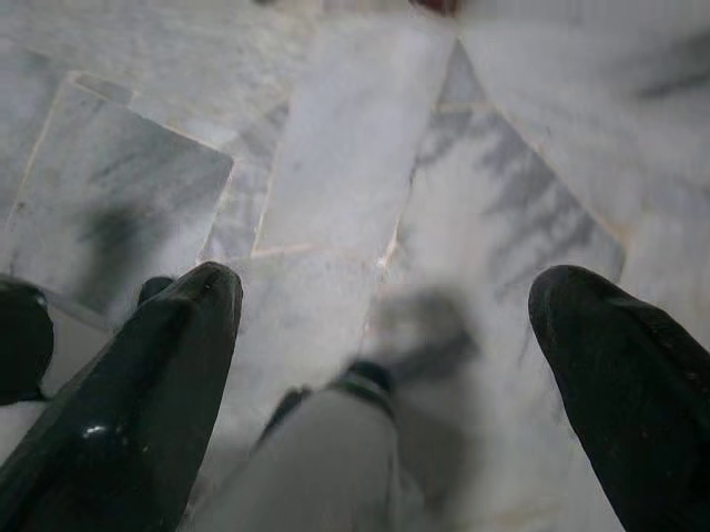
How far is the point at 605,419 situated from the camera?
7.7 cm

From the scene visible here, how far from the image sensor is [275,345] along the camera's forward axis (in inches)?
24.96

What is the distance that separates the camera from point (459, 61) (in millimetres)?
653

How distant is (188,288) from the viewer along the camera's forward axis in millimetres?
82

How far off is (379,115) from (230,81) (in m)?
0.23

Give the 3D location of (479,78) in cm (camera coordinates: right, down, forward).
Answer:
(17.9, -26.0, 65.0)

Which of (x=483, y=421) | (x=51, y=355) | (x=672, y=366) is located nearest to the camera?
(x=672, y=366)

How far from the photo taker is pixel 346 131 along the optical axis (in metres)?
0.66

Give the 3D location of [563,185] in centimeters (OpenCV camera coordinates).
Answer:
(29.0, -10.3, 63.1)

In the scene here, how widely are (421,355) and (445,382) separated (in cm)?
4.9

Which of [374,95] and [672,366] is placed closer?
[672,366]

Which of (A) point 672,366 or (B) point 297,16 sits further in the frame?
(B) point 297,16

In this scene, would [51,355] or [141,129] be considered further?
[141,129]

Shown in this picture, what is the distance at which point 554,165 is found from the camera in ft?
2.08

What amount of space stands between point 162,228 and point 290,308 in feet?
0.74

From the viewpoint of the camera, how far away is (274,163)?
0.66 meters

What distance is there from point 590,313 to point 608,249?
2.035 ft

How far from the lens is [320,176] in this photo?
2.151ft

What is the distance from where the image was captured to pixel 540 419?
60.1cm

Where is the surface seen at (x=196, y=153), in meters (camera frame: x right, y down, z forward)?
(-0.236, -0.158, 0.674)

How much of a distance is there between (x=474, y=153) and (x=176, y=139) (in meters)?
0.44

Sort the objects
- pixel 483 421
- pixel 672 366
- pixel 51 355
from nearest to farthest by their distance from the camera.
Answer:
pixel 672 366 → pixel 51 355 → pixel 483 421

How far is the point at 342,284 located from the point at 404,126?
0.798 ft
